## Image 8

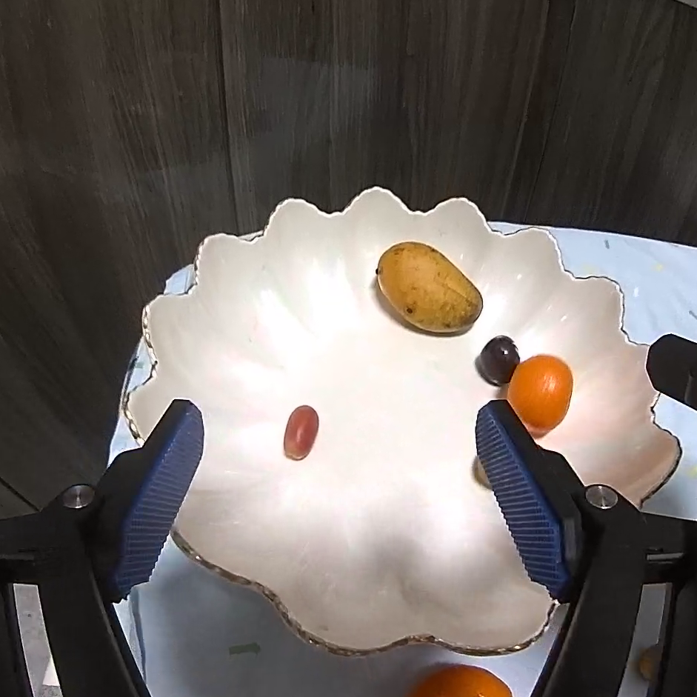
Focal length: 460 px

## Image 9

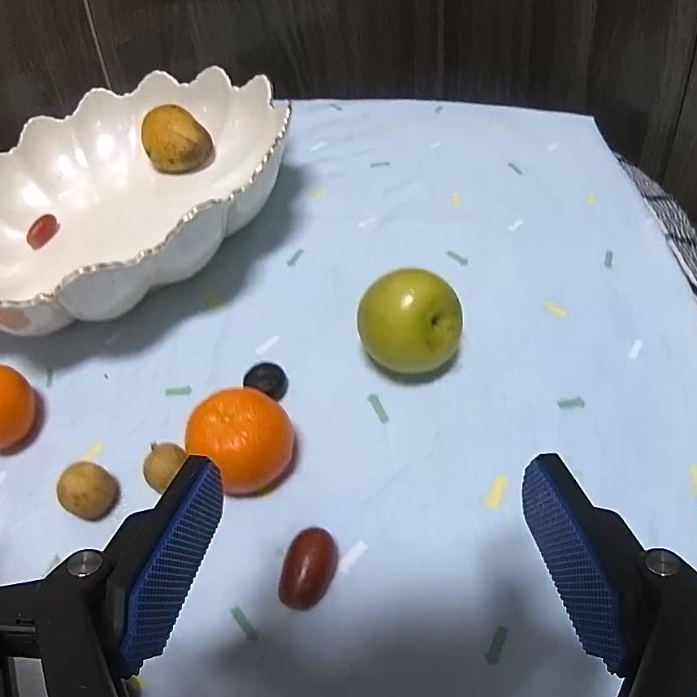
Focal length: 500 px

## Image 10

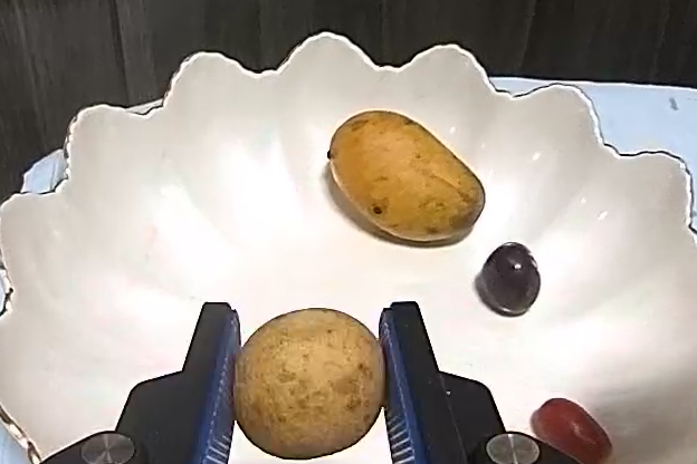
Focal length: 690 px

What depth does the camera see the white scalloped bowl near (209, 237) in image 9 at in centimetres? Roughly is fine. The camera is 25 cm from the white scalloped bowl near (209, 237) in image 9.
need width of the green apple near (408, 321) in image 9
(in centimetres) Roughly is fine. About 5 cm, judging by the image.
